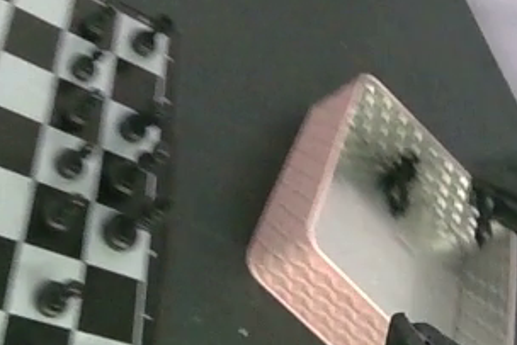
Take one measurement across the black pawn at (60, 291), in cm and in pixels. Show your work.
Actual size ≈ 1.8 cm
Edge pixels: (39, 311), (72, 281)
Size in pixels = √((72 - 39)² + (311 - 281)²) = 45 px
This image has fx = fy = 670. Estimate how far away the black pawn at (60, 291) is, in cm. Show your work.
Distance = focal length × actual size / size in pixels = 670 × 1.8 / 45 = 26.8 cm
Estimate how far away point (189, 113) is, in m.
0.41
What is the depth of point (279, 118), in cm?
46.8
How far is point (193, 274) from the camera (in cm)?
36.0
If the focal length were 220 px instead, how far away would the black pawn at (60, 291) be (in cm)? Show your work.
Distance = focal length × actual size / size in pixels = 220 × 1.8 / 45 = 8.8 cm
